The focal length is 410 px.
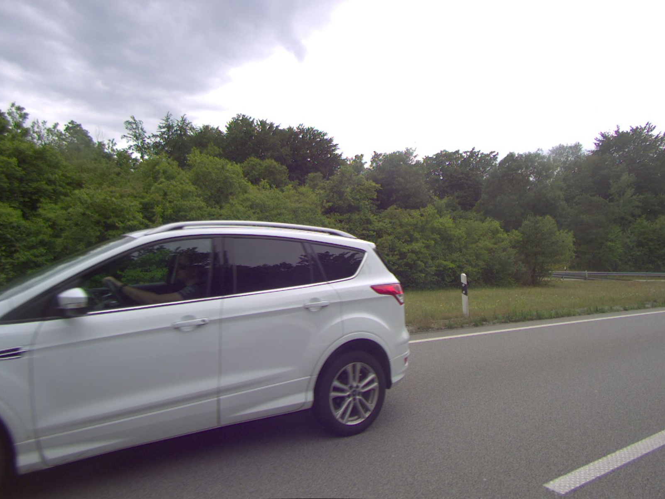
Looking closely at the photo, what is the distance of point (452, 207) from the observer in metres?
56.5

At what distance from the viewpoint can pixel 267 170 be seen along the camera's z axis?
56440 mm

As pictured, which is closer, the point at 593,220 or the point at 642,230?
the point at 642,230

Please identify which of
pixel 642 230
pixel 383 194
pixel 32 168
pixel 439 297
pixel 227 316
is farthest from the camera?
pixel 383 194

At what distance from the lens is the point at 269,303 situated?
3.05 meters

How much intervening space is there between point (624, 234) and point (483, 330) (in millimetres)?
57080

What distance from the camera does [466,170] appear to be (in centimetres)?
6572

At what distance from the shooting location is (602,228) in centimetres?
4859

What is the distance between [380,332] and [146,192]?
572 inches

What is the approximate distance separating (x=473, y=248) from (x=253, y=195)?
1632 centimetres

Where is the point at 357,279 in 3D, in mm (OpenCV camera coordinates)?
(211, 246, 3551)

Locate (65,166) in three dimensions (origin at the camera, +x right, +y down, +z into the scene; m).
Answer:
(-11.00, -3.28, 16.50)

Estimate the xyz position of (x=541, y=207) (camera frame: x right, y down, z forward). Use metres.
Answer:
(27.80, -5.41, 55.64)

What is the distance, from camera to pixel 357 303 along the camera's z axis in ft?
11.3

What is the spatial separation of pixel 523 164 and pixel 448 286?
58746 millimetres

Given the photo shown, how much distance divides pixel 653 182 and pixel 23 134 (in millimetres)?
77416

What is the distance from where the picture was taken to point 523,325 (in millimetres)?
8723

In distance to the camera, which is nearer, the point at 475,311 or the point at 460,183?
the point at 475,311

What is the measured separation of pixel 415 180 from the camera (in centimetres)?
6066

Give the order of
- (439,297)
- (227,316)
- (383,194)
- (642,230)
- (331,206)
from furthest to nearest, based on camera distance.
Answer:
1. (383,194)
2. (642,230)
3. (331,206)
4. (439,297)
5. (227,316)

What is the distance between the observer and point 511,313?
32.6ft

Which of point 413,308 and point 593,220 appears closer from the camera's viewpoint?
point 413,308

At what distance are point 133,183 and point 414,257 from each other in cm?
1594
